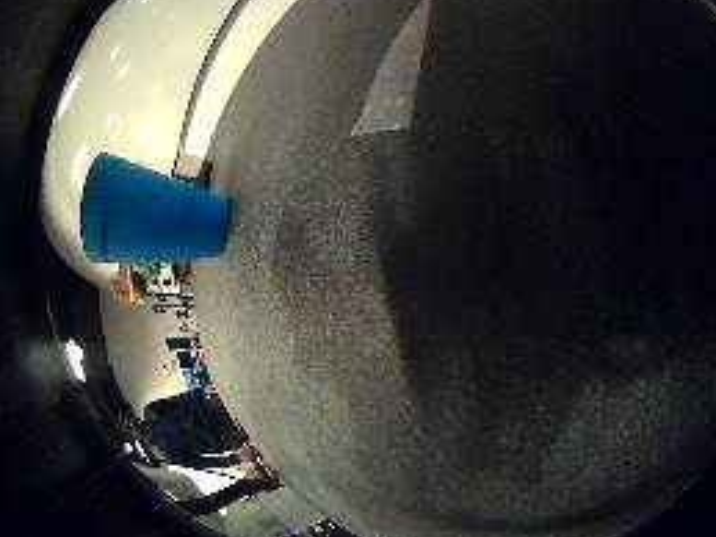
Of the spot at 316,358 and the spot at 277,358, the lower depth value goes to the spot at 316,358.
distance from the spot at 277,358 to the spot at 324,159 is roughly 0.099m
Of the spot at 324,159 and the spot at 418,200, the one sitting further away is the spot at 324,159.
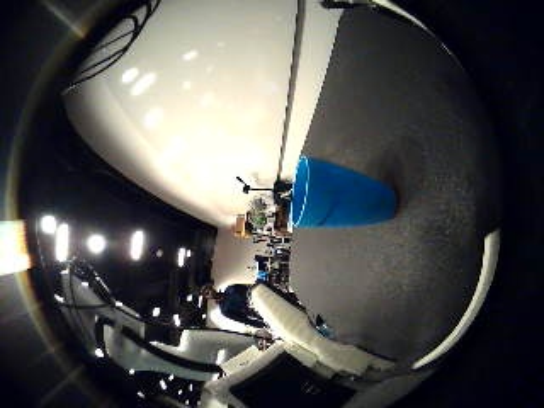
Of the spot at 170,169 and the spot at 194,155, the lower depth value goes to the spot at 194,155.
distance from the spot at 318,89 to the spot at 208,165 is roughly 1.225m
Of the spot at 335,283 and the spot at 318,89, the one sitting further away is the spot at 318,89.
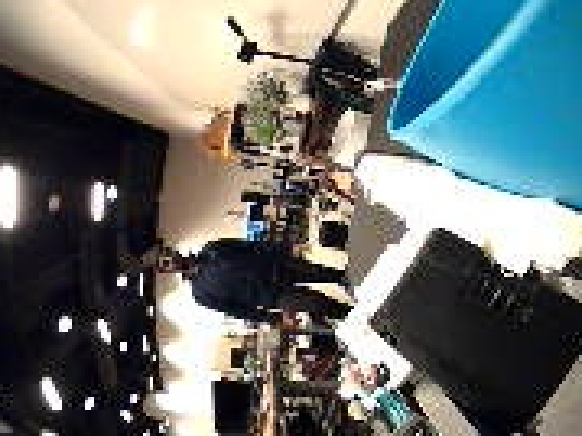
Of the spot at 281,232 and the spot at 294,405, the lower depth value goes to the spot at 294,405.
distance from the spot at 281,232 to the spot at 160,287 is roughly 3.610m
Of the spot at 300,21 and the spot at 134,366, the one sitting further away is the spot at 134,366.
